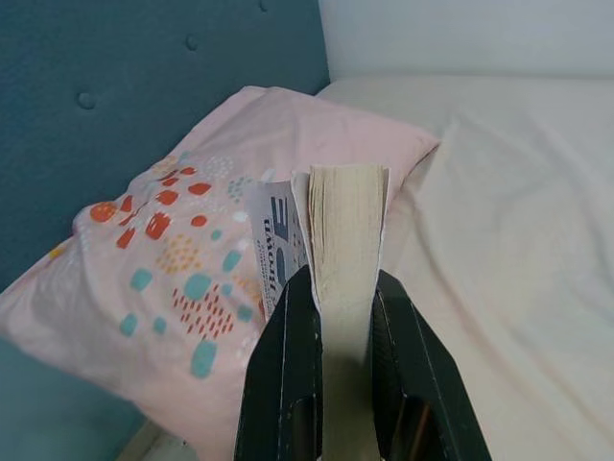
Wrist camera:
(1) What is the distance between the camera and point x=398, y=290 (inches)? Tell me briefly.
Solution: Point x=398, y=290 has a depth from the camera of 3.4 in.
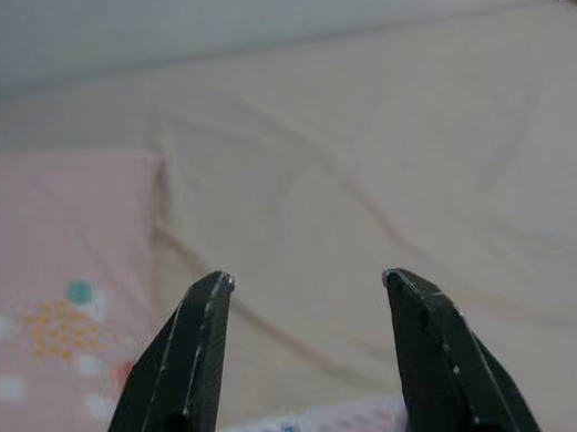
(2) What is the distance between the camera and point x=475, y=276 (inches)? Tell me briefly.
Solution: Point x=475, y=276 has a depth from the camera of 19.0 in.
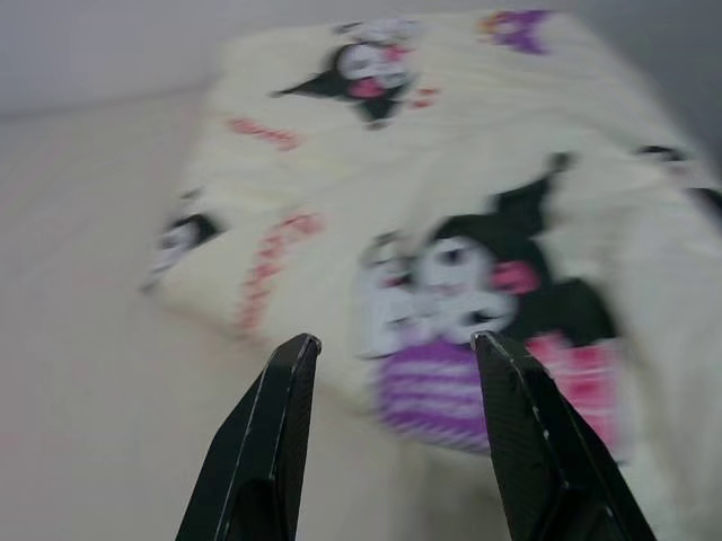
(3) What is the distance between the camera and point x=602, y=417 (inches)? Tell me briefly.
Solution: Point x=602, y=417 has a depth from the camera of 11.7 in.
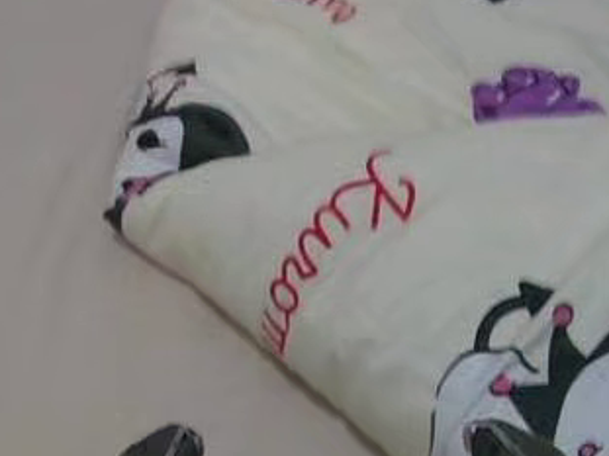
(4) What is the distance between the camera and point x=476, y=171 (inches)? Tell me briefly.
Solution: Point x=476, y=171 has a depth from the camera of 16.3 in.
